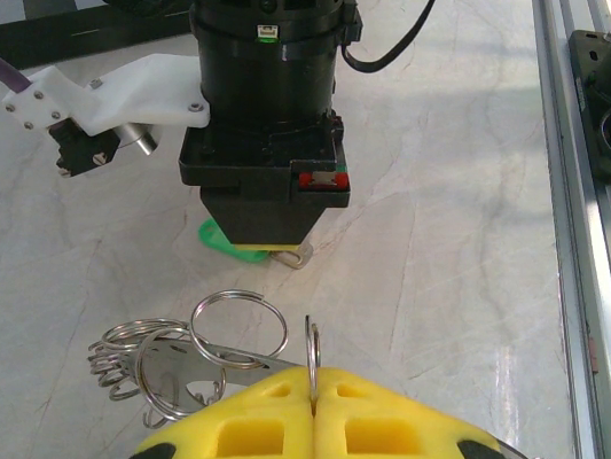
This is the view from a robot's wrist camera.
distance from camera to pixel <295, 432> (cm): 6.8
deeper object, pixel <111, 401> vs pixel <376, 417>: pixel <111, 401>
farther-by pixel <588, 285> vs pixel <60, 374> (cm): 3.7
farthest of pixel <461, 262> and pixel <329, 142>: pixel <461, 262>
